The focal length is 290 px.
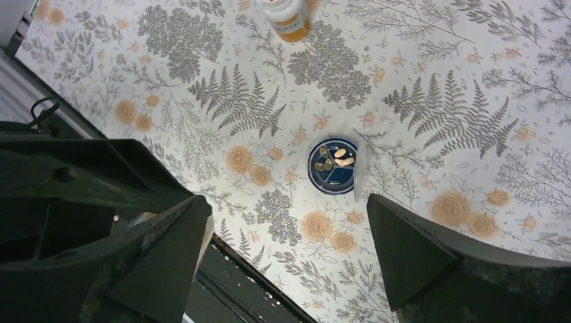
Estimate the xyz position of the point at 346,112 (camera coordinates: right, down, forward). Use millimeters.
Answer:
(78, -70, 392)

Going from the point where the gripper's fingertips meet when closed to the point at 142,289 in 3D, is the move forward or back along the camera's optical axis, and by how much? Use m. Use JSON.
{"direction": "back", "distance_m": 0.065}

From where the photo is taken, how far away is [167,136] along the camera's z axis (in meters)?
0.458

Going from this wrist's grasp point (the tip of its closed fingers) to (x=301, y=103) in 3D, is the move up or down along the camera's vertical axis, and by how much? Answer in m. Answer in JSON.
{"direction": "up", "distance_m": 0.104}

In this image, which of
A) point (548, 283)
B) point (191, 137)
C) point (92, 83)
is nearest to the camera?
point (548, 283)

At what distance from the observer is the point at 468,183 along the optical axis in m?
0.359

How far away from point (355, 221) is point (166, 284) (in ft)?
1.060

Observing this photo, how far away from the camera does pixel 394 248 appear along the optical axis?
4.41 inches

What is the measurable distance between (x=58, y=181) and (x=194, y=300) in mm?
367

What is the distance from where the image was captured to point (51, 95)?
20.06 inches

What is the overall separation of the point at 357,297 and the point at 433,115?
0.260m

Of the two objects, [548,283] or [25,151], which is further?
[25,151]

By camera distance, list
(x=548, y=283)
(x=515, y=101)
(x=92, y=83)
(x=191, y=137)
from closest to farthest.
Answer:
1. (x=548, y=283)
2. (x=515, y=101)
3. (x=191, y=137)
4. (x=92, y=83)

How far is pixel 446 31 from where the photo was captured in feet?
1.180

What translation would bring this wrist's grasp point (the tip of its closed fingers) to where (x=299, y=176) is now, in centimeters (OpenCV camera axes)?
(1.7, -0.2, 26.0)

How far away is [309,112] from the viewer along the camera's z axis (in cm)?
40.4

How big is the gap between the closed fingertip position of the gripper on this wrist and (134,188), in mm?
92

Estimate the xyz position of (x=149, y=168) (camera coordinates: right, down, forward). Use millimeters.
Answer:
(-93, 3, 195)

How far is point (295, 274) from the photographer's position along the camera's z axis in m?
0.416

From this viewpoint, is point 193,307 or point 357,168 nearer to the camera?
point 357,168

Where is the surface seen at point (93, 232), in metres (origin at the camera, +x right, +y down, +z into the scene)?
(-0.140, 0.049, 0.208)

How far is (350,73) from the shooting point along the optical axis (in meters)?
0.389

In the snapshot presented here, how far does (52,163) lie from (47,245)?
2.84 inches

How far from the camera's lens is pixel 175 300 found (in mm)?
108

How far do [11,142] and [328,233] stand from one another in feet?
1.121

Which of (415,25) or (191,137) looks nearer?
(415,25)

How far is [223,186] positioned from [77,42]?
364 millimetres
